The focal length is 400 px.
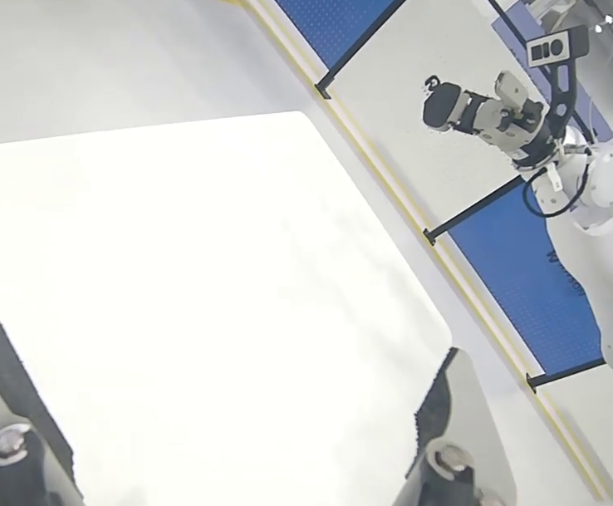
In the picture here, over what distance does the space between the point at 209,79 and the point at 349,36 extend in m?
1.513

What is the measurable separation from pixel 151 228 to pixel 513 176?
122.84 inches

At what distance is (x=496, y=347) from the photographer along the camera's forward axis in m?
3.220

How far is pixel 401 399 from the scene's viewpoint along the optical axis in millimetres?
608

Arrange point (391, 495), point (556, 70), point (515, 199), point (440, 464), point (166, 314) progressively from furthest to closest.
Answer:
point (515, 199), point (556, 70), point (391, 495), point (166, 314), point (440, 464)

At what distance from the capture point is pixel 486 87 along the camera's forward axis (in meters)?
2.981

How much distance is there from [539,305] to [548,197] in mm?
3066

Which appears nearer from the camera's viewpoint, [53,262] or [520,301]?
[53,262]

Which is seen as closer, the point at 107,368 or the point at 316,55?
the point at 107,368

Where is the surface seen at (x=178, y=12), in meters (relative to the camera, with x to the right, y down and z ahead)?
(-0.705, -1.314, 2.324)

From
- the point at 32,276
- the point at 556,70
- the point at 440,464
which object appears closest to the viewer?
the point at 440,464

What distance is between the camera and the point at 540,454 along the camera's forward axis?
9.009 ft

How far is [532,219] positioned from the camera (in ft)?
10.157

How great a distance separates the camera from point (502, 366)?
3.095 m

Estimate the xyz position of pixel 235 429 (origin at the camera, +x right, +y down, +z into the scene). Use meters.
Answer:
(-0.062, 0.159, 0.338)

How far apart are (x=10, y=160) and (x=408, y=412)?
0.593 m

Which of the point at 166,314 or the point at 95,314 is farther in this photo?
the point at 166,314

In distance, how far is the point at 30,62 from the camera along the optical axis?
1278 millimetres

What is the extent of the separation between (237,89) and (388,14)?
1.388 metres

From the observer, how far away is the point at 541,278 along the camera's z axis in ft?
10.355

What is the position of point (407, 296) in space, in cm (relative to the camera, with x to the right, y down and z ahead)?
(20.1, 8.8, 83.4)

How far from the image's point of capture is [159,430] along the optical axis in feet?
0.917

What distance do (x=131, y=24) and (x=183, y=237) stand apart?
1899 mm
